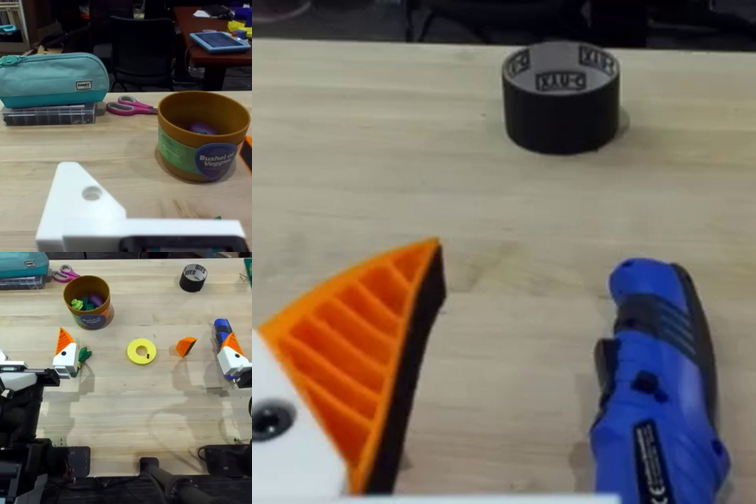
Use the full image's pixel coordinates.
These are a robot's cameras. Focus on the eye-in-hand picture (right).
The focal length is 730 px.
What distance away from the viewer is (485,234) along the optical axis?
451 mm

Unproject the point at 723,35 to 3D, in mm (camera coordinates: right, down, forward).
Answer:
(802, -798, 2579)

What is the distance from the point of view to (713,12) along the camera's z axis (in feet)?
8.97

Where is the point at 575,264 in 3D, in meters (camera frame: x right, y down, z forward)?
(0.042, 0.007, 0.424)

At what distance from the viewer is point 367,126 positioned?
556 millimetres

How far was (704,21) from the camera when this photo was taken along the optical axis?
8.770 ft

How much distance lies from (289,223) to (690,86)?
0.32m

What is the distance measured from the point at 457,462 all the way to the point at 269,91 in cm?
39.3

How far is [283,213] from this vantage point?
48.1cm

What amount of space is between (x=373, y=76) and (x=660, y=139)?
0.824 ft

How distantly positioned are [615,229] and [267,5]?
2947mm

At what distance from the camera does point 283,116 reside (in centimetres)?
57.6

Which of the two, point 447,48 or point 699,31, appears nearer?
point 447,48

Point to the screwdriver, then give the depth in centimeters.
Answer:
(654, 431), 28.5 centimeters

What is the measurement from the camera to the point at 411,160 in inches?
20.42

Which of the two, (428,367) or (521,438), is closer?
(521,438)

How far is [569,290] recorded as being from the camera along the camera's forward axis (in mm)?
409

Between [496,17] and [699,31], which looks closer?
[496,17]
